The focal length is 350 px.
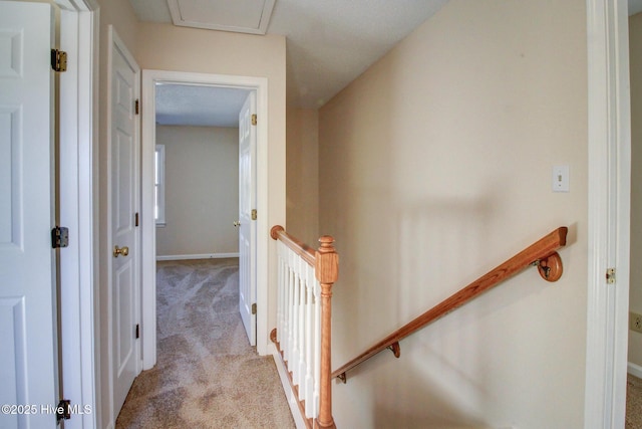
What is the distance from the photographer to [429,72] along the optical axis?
7.79 ft

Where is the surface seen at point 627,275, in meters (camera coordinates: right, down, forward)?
(1.15, 0.23, 1.29)

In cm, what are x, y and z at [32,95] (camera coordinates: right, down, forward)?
(-110, -45, 131)

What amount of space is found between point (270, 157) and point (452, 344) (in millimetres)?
1736

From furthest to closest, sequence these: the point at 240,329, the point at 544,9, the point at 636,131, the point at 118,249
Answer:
the point at 240,329 → the point at 636,131 → the point at 118,249 → the point at 544,9

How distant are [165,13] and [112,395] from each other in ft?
7.29

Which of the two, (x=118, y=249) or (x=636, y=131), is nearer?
(x=118, y=249)

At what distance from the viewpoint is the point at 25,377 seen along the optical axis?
53.2 inches

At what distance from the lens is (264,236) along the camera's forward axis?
2518 millimetres

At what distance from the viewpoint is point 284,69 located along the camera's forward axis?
256 centimetres

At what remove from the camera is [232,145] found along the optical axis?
21.0 ft

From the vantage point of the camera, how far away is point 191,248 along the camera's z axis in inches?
248

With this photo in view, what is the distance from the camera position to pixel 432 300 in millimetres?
2326

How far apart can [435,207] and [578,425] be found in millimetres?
1324

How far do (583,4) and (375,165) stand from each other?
1986mm

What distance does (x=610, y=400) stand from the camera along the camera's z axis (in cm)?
129

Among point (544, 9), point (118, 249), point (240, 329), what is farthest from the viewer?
point (240, 329)

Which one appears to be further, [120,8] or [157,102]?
[157,102]

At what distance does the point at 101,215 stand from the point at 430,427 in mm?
2347

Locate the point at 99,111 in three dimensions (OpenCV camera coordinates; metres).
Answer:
(-1.01, -0.47, 1.57)

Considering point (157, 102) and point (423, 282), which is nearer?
point (423, 282)

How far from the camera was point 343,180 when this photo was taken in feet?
13.3

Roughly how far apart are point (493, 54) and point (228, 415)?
2.40 m
